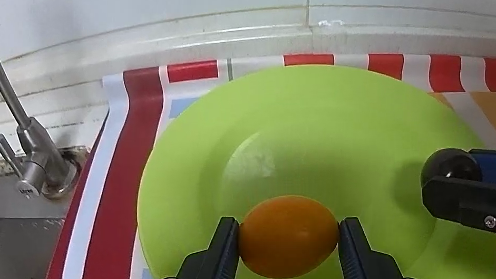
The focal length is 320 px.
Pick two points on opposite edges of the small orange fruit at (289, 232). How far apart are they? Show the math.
Real size ≈ 3.1 cm
Endpoints: (289, 195), (289, 278)
Apparent size = 278 - 195 = 83 px
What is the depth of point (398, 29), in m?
0.26
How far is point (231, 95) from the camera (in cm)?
23.1
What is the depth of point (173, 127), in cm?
20.4
